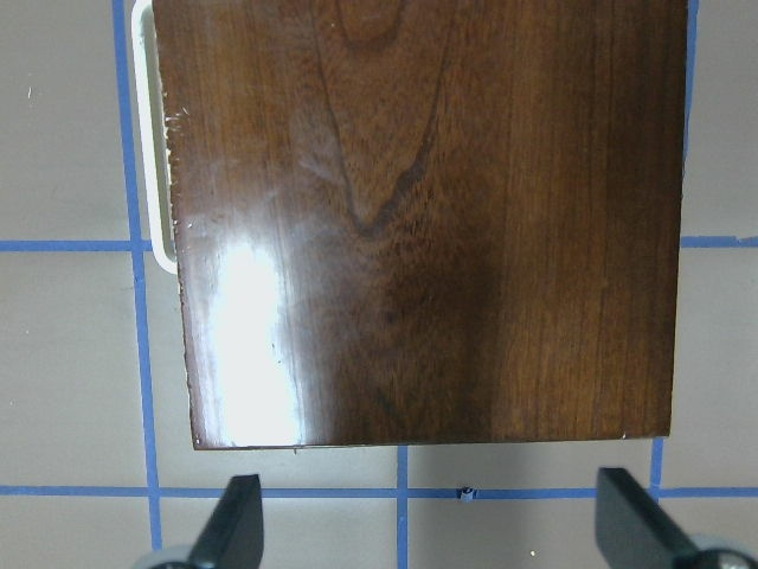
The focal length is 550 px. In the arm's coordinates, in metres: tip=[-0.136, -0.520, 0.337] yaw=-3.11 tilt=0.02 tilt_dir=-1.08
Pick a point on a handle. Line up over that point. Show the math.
Handle: pixel (143, 26)
Going straight down, the gripper lands at: (410, 372)
Error right in the image ≈ -0.149 m
Error up in the image ≈ 0.195 m
Image right, in the arm's axes = (cos(yaw), sin(yaw)) = (cos(-3.11), sin(-3.11)) = (-1.000, -0.032)
Image up, in the arm's axes = (-sin(yaw), cos(yaw)) = (0.032, -1.000)
Move = error right × image right + error up × image up = -0.149 × (-1.000, -0.032) + 0.195 × (0.032, -1.000) = (0.155, -0.190) m
New position = tip + move = (-0.136, -0.520) + (0.155, -0.190) = (0.019, -0.710) m
Distance to move = √(0.155² + (-0.190)²) = 0.245 m
Lined up already (within 0.02 m)? 0.245 ≥ 0.02, so no
